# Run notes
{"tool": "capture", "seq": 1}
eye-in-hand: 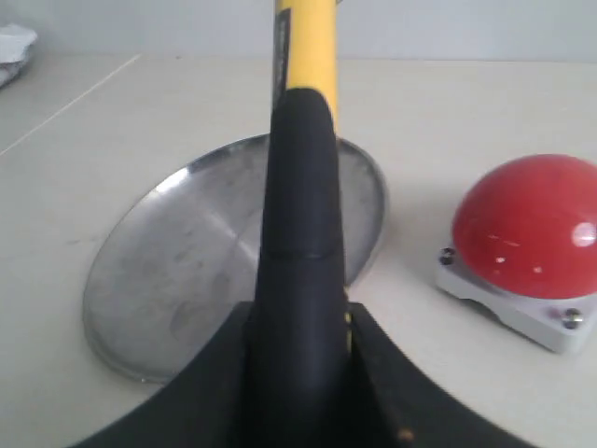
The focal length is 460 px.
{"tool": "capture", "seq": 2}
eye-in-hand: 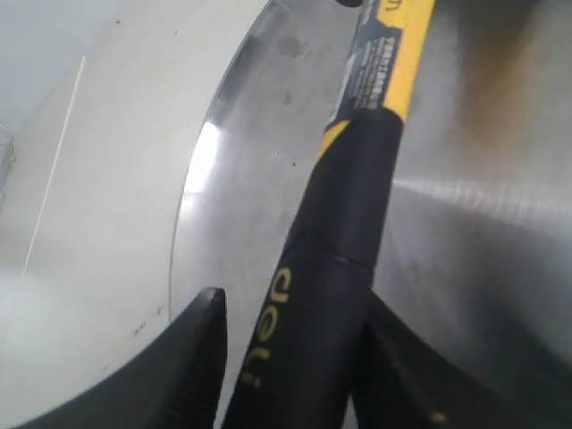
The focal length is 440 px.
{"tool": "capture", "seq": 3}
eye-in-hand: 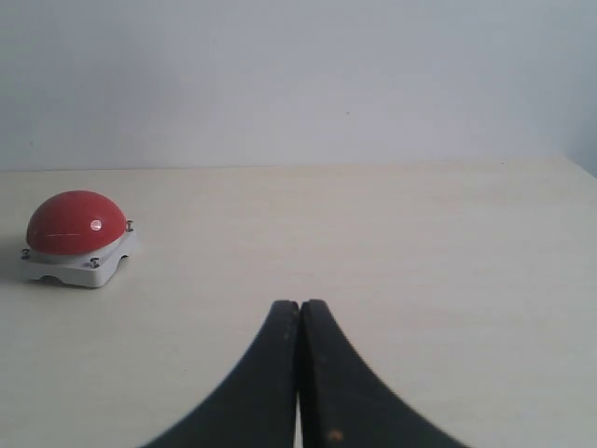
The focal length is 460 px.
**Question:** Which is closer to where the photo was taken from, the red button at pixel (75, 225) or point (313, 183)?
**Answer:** That would be the red button at pixel (75, 225).

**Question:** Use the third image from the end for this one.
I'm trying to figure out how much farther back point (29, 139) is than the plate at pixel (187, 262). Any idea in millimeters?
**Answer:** Roughly 334 mm.

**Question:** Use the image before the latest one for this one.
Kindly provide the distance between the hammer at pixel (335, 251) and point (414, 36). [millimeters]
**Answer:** Straight line: 56 mm.

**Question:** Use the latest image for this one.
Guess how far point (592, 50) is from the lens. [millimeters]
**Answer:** I'd estimate 601 mm.

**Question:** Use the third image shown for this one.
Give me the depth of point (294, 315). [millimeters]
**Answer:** 106 mm.

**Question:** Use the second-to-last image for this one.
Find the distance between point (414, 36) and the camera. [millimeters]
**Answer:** About 106 mm from the camera.

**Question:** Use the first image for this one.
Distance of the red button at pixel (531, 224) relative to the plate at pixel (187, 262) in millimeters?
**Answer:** Looks like 265 mm.

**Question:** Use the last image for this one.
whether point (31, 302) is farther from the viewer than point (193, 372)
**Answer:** Yep.

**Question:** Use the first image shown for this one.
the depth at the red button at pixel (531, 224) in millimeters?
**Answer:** I'd estimate 235 mm.

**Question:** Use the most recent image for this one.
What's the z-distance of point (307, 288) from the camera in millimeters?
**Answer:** Approximately 438 mm.

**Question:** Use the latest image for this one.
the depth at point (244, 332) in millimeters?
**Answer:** That's 388 mm.

